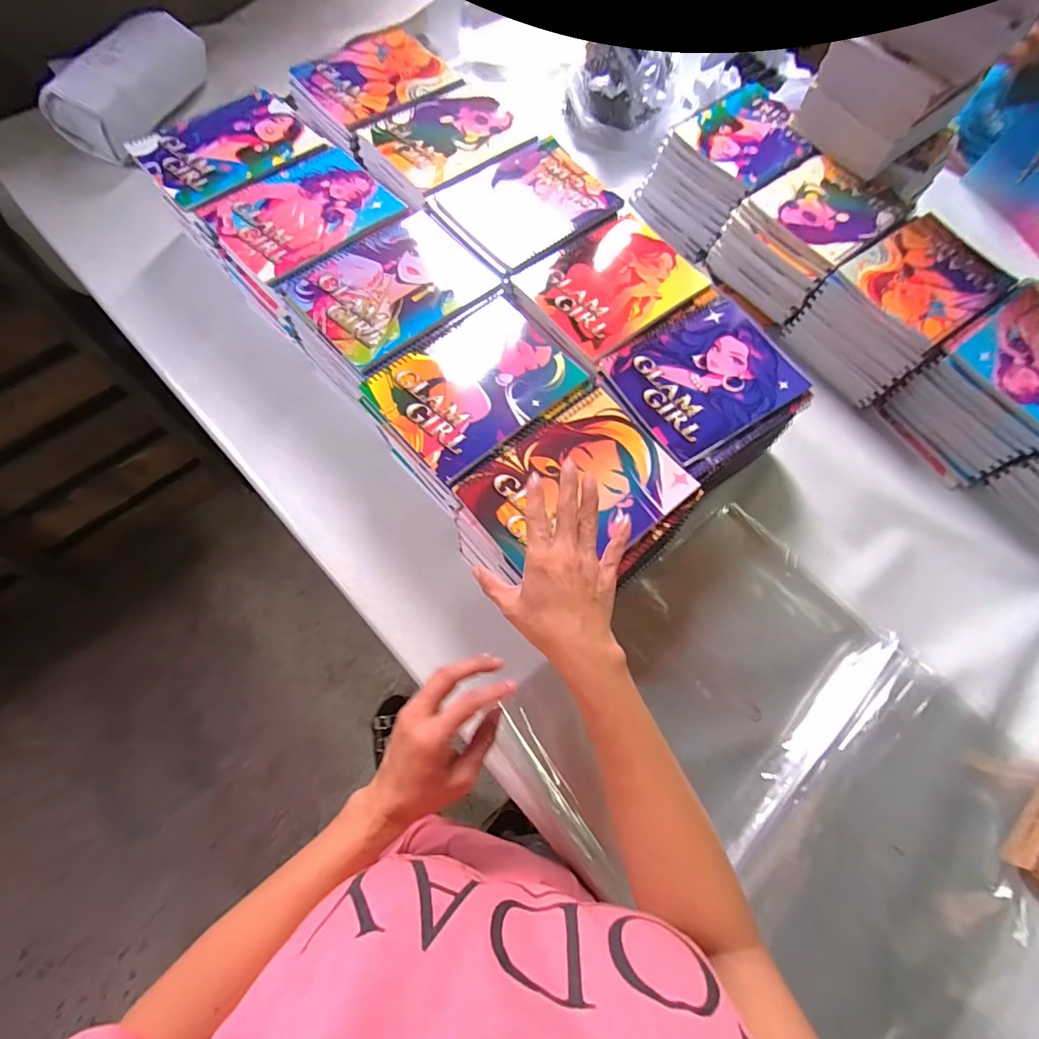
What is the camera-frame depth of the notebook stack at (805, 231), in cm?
68.0
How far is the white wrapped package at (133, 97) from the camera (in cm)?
73.3
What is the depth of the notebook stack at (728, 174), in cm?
72.4
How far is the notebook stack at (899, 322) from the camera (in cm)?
63.8
